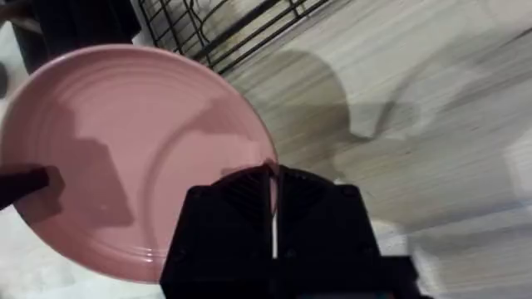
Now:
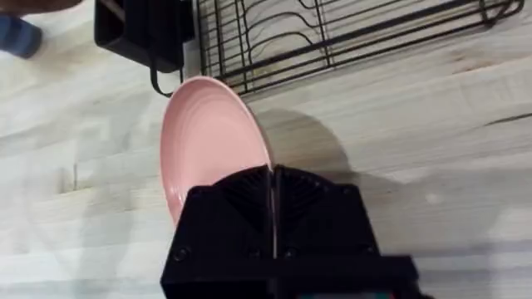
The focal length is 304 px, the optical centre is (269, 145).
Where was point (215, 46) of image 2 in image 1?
[168, 30]
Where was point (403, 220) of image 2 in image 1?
[433, 180]
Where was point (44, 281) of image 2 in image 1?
out of view
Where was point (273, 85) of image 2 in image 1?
[245, 57]
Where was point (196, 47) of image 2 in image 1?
[149, 39]
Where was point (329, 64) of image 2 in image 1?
[298, 15]
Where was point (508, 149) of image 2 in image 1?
out of view
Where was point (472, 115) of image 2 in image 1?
[496, 28]
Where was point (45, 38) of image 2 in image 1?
[5, 72]
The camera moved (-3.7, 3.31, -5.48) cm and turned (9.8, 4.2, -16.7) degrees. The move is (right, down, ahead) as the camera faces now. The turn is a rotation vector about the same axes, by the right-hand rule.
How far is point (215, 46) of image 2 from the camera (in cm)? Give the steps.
In image 1: (168, 30)
Lens distortion: small
With the camera's turn undone = (168, 30) rotated by (-9.8, -4.2, 16.7) degrees = (178, 58)
Disparity in x = 178 − 215 = -37 px
Pixels from centre = 178 − 269 = -91 px
Depth = (focal length × move right − pixels from centre × move ahead) ÷ disparity = (304 × (-3.7) − (-91) × (-5.48)) ÷ (-37) = (-1124.8 − 498.68) ÷ (-37) = -1623.48 ÷ (-37) = 43.9 cm
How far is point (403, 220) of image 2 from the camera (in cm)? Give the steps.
In image 1: (433, 180)
Lens distortion: small
With the camera's turn undone = (433, 180) rotated by (-9.8, -4.2, 16.7) degrees = (388, 275)
Disparity in y = 275 − 220 = 55 px
Pixels from centre = 275 − 145 = 130 px
Depth = (focal length × move down − pixels from centre × move ahead) ÷ disparity = (304 × 3.31 − 130 × (-5.48)) ÷ 55 = (1006.24 − (-712.4)) ÷ 55 = 1718.64 ÷ 55 = 31.2 cm
